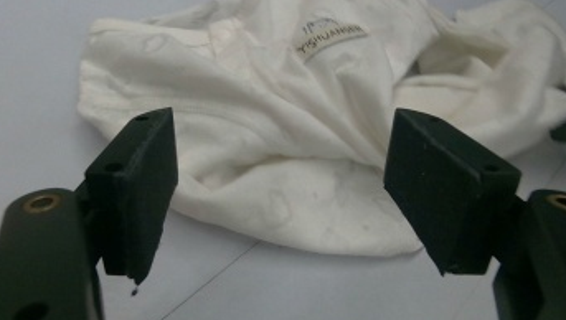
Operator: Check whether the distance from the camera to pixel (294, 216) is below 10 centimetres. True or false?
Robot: false
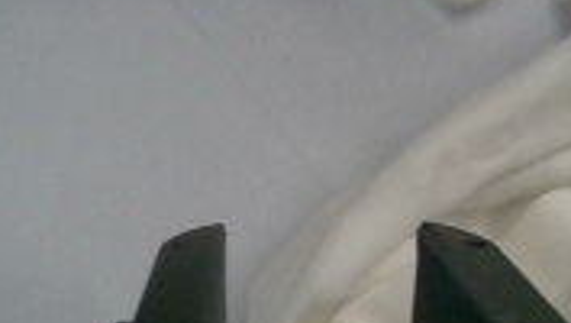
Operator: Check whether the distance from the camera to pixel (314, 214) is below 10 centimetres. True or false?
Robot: false
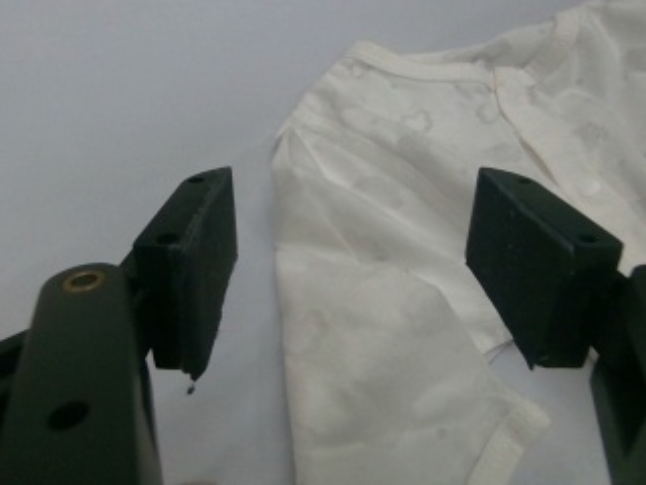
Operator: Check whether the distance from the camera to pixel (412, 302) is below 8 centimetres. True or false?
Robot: false
